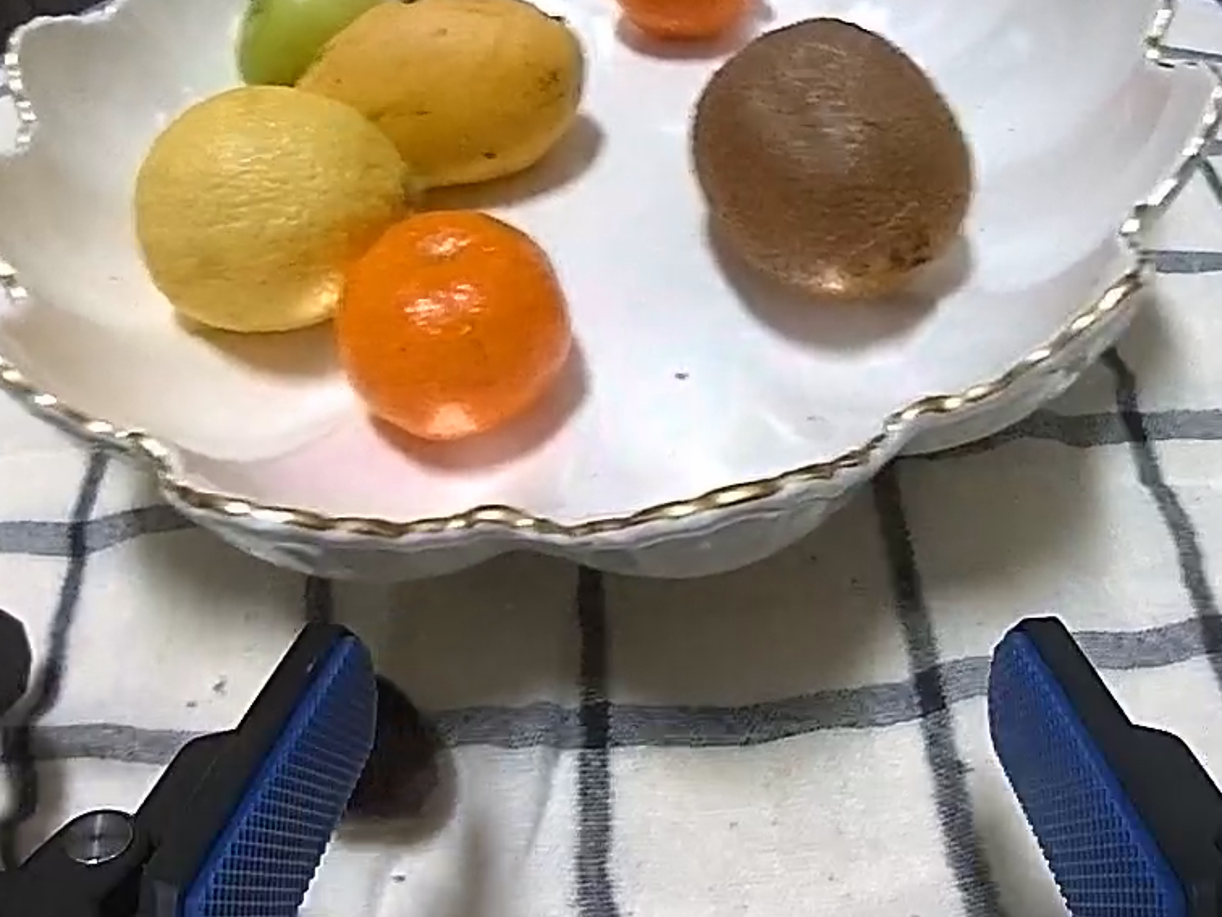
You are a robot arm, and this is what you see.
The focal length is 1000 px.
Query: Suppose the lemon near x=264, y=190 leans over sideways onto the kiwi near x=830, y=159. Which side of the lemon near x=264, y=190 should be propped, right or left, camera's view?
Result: right
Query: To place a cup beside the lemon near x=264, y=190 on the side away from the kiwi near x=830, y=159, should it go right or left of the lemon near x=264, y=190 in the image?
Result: left
